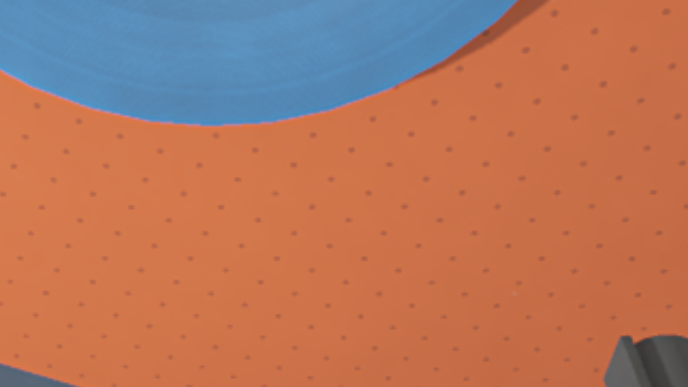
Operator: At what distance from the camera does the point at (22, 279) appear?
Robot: roughly 40.3 cm
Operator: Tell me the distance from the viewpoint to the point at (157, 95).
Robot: roughly 31.7 cm
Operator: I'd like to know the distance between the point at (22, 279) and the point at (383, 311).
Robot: roughly 16.8 cm
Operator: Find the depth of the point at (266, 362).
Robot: roughly 44.9 cm
